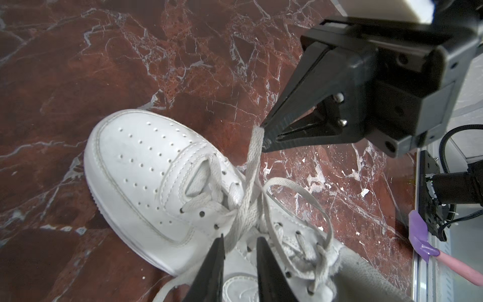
Query: In the wrist camera, up or down from the end effector centerline, how far is the shoe seen at column 171, row 194?
Result: up: 1.2 cm
Query: How far is the shoe seen at column 171, row 194 beyond where the jaws currently end, along the gripper axis?
[A] 4.8 cm
[B] 2.9 cm
Result: B
Query: If you want to line up with the shoe seen at column 171, row 194, is it a left or a right move?
[A] left
[B] right
Result: A
